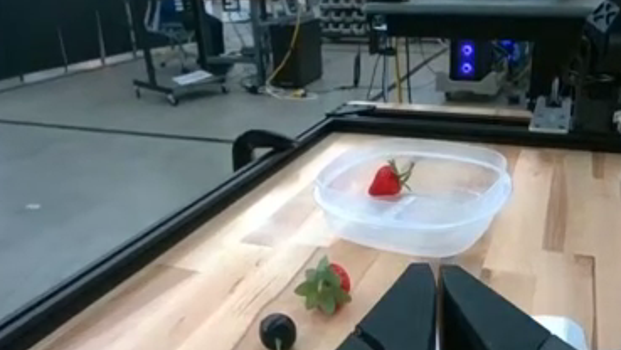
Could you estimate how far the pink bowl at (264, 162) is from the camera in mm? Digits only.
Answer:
Not in frame
